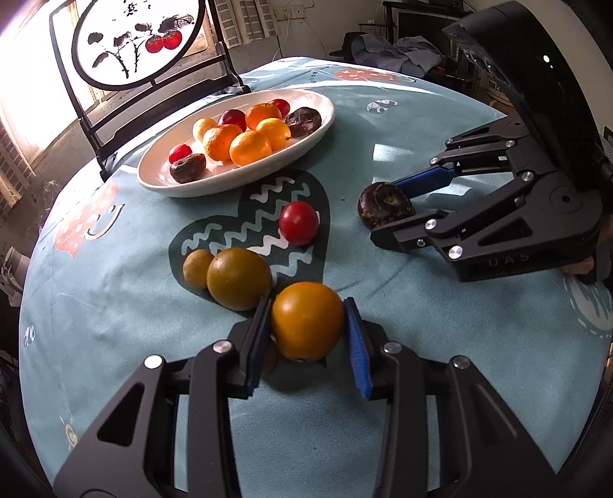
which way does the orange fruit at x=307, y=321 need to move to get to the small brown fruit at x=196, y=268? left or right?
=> left
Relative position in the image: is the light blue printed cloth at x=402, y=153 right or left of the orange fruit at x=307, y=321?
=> right
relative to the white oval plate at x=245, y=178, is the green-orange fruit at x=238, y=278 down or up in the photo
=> down
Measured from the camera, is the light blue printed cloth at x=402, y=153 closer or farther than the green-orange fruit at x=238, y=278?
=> farther
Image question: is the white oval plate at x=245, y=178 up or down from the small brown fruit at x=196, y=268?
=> up
